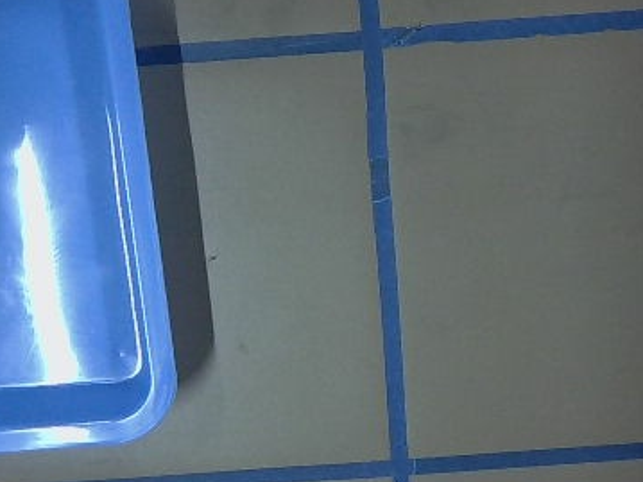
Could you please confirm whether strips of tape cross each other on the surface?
Yes, strips of tape cross each other on the surface.
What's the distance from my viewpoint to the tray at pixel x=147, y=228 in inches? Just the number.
16.8
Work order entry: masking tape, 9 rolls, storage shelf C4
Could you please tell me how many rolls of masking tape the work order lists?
9 rolls
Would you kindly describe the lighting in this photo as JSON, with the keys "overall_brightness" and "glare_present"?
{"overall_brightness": "dim", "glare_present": true}
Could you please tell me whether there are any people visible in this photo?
No, there are no people visible in the photo.
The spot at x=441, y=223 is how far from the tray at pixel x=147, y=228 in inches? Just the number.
6.0
